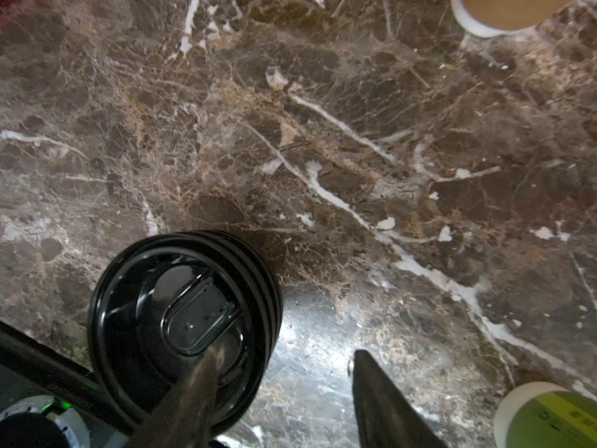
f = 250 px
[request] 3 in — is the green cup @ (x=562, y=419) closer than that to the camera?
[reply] No
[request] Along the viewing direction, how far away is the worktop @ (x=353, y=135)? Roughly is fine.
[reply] 7 in
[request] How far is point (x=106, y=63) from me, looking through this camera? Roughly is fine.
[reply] 7 in
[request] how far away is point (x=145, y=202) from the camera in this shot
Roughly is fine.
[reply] 7 in
